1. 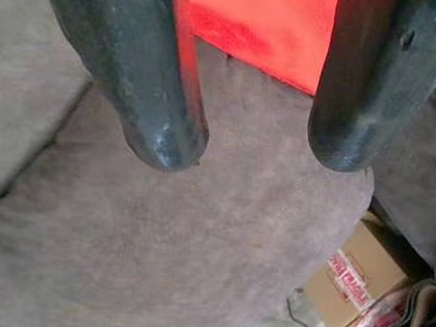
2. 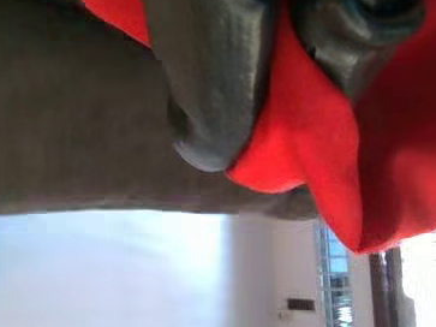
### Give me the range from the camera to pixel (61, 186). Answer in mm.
The camera is 519 millimetres from pixel (61, 186).

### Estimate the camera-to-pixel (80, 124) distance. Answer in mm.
I'd estimate 496 millimetres.

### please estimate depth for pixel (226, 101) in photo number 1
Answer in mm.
Close to 341 millimetres.

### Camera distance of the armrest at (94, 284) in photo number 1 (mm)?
I'd estimate 379 millimetres.

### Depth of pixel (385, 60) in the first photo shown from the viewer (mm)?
Pixel (385, 60) in the first photo shown sits about 64 millimetres away.

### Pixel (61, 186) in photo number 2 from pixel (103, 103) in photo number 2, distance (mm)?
They're about 101 millimetres apart.

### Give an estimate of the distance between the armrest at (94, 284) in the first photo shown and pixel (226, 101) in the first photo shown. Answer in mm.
Roughly 177 millimetres.

